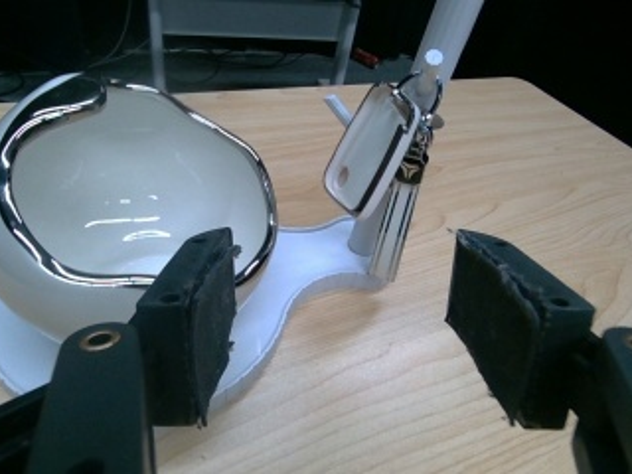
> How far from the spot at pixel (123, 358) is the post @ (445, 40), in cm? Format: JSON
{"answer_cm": 20.4}
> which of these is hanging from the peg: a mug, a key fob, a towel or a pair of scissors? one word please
fob
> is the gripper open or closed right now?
open, holding nothing
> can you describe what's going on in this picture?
a gripper with two dark padded jaws is reaching over a light wood-grain table. in front of it are a shiny cream bowl with a wavy silver rim and a white base with a post, where a key fob and some metal pieces hang from a peg. the background is mostly dark, with some grey furniture legs and cables on the floor.
